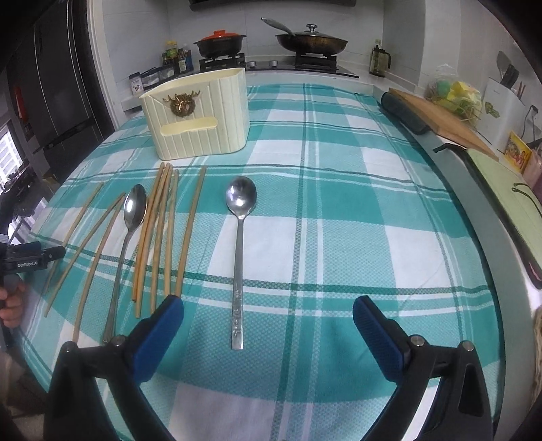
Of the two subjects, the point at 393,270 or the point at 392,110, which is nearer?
the point at 393,270

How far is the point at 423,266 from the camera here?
16.9 centimetres

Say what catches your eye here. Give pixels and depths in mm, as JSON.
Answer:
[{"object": "spoon", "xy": [239, 244], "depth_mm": 198}, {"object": "cream holder", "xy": [196, 112], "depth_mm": 245}]

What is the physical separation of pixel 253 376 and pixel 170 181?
0.853ft

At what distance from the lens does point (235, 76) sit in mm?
218

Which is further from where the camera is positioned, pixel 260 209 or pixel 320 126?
pixel 320 126

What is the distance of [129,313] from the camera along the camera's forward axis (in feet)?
0.50

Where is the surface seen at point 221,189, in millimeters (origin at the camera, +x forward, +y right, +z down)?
(251, -57, -56)

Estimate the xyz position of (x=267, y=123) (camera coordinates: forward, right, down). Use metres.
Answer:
(0.371, -0.001, -0.218)

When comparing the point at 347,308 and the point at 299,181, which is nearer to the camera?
the point at 347,308

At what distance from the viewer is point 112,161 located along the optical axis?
341mm

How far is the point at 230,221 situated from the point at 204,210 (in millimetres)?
36

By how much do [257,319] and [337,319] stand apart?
6.3 cm

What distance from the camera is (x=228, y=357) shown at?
0.443ft

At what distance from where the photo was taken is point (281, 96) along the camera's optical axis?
50.0 cm

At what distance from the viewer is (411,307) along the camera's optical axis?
0.478ft

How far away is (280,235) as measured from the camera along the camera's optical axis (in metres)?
0.20

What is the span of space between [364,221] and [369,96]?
596 mm
